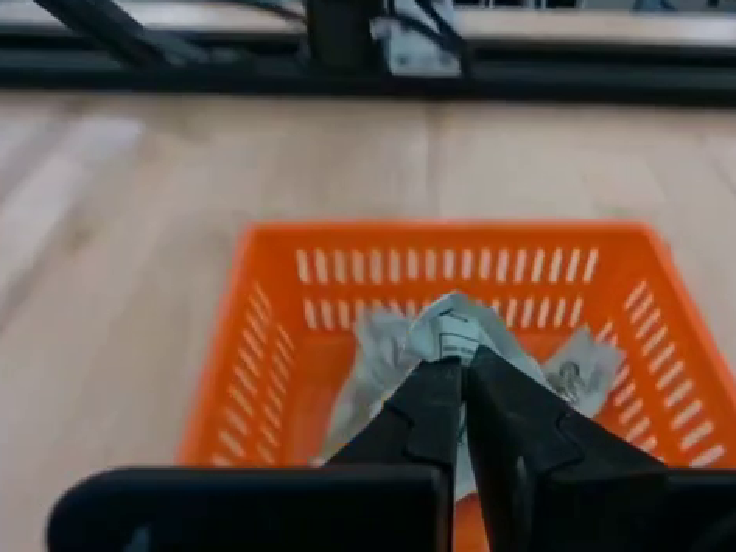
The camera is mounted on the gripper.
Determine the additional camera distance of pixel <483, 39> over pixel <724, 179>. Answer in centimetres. about 9.3 cm
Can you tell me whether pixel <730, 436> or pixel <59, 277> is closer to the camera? pixel <730, 436>
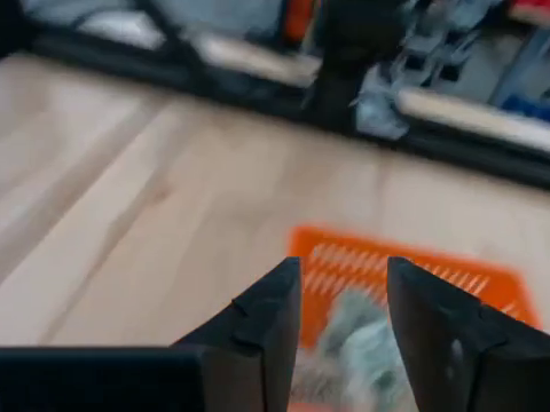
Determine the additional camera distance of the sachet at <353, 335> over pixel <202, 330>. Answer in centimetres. about 14.9 cm
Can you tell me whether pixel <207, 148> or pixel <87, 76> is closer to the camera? pixel <207, 148>
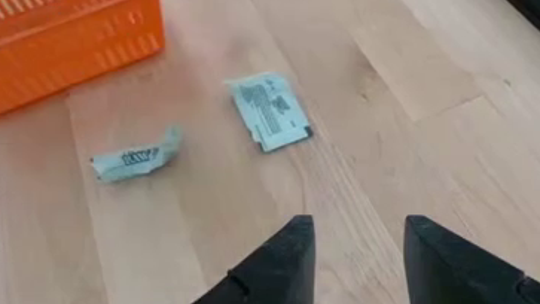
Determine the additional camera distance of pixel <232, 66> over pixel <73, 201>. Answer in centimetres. about 4.3 cm
